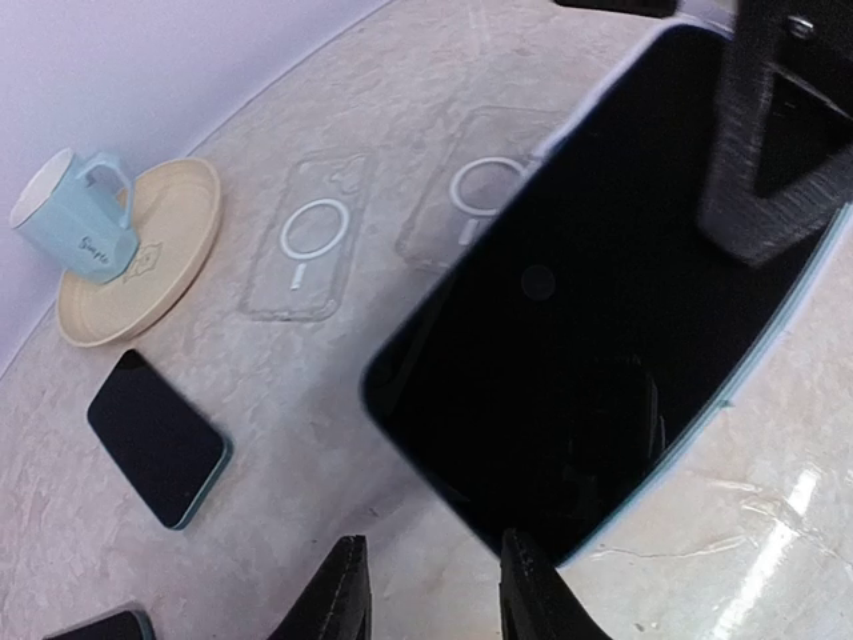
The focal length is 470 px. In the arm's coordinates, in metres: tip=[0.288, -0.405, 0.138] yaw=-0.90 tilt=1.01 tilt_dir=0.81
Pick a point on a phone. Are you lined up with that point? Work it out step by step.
Phone: at (164, 447)
Spot straight below the gripper: (492, 564)
Error right in the picture ≈ -0.202 m
Error up in the picture ≈ 0.064 m
Picture right, in the arm's axes = (cos(yaw), sin(yaw)) = (cos(-0.90), sin(-0.90)) = (0.622, -0.783)
Picture up, in the arm's axes = (-sin(yaw), cos(yaw)) = (0.783, 0.622)
Move = error right × picture right + error up × picture up = -0.202 × (0.622, -0.783) + 0.064 × (0.783, 0.622) = (-0.076, 0.198) m
New position = tip + move = (0.288, -0.405) + (-0.076, 0.198) = (0.212, -0.207) m
Distance to move = √((-0.076)² + 0.198²) = 0.212 m
Lined up (within 0.02 m)? 0.212 ≥ 0.02, so no
